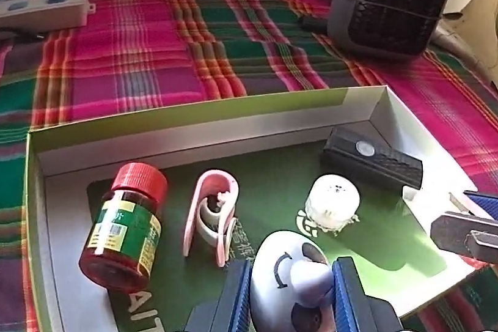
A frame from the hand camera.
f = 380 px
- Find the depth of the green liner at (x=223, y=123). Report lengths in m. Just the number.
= 0.219
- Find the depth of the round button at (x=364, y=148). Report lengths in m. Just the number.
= 0.230
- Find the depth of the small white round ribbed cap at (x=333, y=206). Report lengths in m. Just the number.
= 0.199
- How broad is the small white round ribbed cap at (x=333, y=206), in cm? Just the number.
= 2.8
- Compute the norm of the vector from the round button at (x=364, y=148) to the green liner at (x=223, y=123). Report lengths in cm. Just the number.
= 8.7
